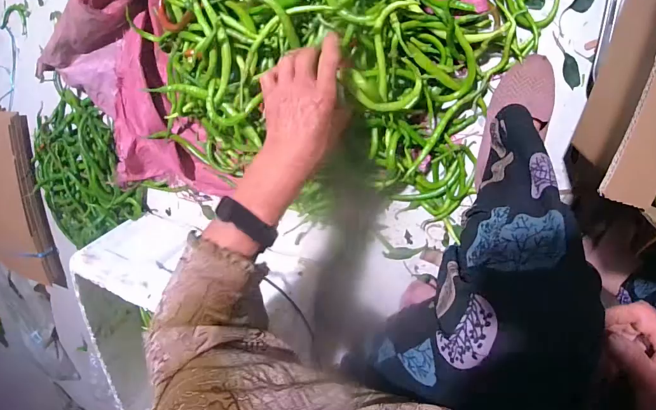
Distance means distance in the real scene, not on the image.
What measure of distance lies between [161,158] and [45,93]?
49.8cm

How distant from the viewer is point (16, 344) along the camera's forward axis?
1594 millimetres

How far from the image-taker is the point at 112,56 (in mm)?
660

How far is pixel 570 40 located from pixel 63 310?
1714mm

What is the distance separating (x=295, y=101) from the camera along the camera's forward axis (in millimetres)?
396

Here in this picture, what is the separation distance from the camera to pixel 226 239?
35.9 cm

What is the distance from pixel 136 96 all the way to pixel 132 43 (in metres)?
0.105

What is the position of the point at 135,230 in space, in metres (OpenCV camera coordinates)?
(-0.402, 0.065, 0.750)

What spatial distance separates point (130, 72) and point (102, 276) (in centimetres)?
38.2

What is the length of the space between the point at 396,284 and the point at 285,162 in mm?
390

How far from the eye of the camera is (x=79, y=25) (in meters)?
0.573

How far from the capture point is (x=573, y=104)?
0.514 metres

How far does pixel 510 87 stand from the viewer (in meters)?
0.512

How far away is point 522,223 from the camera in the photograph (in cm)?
25.0

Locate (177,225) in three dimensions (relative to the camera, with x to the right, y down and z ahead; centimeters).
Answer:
(-32.5, 5.1, 80.7)

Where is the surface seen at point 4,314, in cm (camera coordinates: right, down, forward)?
(-175.2, 69.0, 152.6)

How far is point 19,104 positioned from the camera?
0.894 m

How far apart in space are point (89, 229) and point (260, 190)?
0.739 metres
